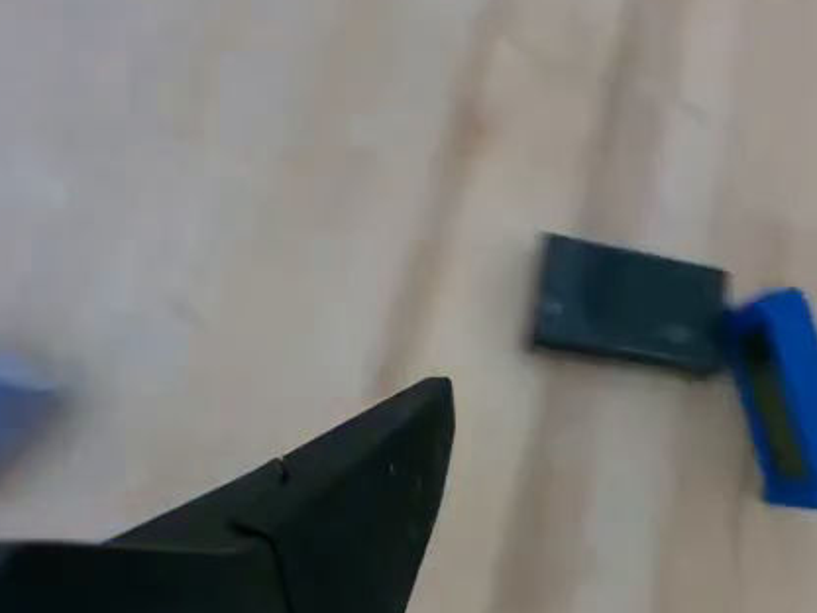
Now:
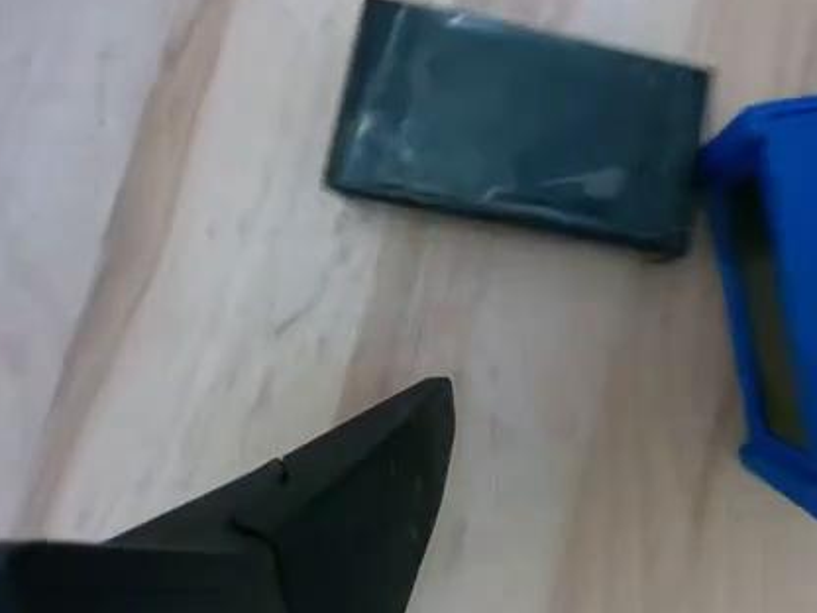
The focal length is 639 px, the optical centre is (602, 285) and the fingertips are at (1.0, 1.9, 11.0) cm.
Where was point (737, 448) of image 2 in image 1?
[756, 489]
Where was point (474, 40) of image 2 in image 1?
[608, 259]
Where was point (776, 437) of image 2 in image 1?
[784, 473]
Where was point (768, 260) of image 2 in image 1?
[771, 375]
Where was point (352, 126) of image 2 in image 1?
[545, 307]
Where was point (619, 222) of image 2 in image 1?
[688, 356]
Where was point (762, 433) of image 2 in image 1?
[770, 475]
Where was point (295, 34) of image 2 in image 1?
[485, 252]
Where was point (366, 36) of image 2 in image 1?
[550, 257]
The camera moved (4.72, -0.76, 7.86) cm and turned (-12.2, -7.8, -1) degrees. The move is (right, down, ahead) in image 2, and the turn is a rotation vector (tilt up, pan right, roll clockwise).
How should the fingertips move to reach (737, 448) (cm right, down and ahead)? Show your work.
Match in image 1: (756, 489)
Lens distortion: small
Without the rotation = (756, 489) rotated by (12.2, 7.8, 1) degrees = (840, 355)
Disparity in x = 840 − 737 = 103 px
Pixels from centre = 840 − 602 = 238 px
Depth = (focal length × move right − pixels from centre × move ahead) ÷ disparity = (639 × 4.72 − 238 × 7.86) ÷ 103 = (3016.08 − 1870.68) ÷ 103 = 1145.4 ÷ 103 = 11.1 cm
Right of the camera = (x − centre x) × depth ÷ focal length = (737 − 602) × 11.1 ÷ 639 = 2.3 cm
Down from the camera = (y − centre y) × depth ÷ focal length = (448 − 285) × 11.1 ÷ 639 = 2.8 cm
From the fingertips = (right, down, depth) − fingertips = (2.3, 2.8, 11.1) − (1.0, 1.9, 11.0) = (1.3, 0.9, 0.1) cm
Would closing now pinch that exact spot? maybe
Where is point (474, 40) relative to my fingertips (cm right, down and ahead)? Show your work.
Match in image 1: (608, 259)
Lens distortion: small
Without the rotation = (608, 259) rotated by (12.2, 7.8, 1) degrees = (699, 119)
Disparity in x = 699 − 474 = 225 px
Pixels from centre = 699 − 602 = 97 px
Depth = (focal length × move right − pixels from centre × move ahead) ÷ disparity = (639 × 4.72 − 97 × 7.86) ÷ 225 = (3016.08 − 762.42) ÷ 225 = 2253.66 ÷ 225 = 10.0 cm
Right of the camera = (x − centre x) × depth ÷ focal length = (474 − 602) × 10.0 ÷ 639 = -2.0 cm
Down from the camera = (y − centre y) × depth ÷ focal length = (40 − 285) × 10.0 ÷ 639 = -3.8 cm
From the fingertips = (right, down, depth) − fingertips = (-2.0, -3.8, 10.0) − (1.0, 1.9, 11.0) = (-3.0, -5.7, -1.0) cm
Would closing now pinch that exact spot? no
